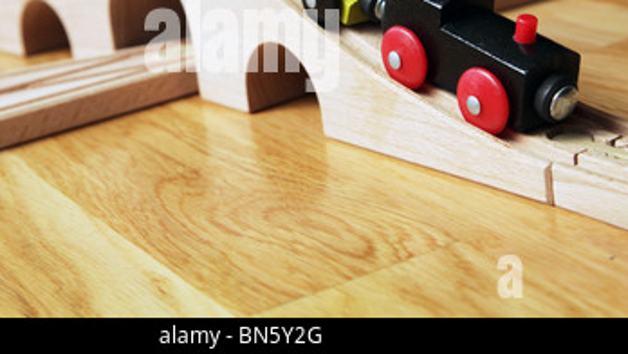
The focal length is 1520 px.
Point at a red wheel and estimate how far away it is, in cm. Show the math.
Pixel: (482, 100)
Endpoints: (468, 69), (498, 132)
Size in pixels = √((498 - 468)² + (132 - 69)²) = 70 px
Physical size ≈ 2.4 cm
Depth = focal length · physical size / size in pixels = 1520 · 2.4 / 70 = 52.1 cm
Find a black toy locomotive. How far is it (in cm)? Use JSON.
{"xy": [473, 49], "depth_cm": 52.7}
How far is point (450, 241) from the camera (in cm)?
50.4
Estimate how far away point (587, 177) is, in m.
0.503
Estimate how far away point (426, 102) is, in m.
0.546
